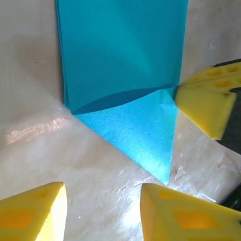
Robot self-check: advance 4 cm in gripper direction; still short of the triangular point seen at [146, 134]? yes
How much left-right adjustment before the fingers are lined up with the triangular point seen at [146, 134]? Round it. 3 cm right
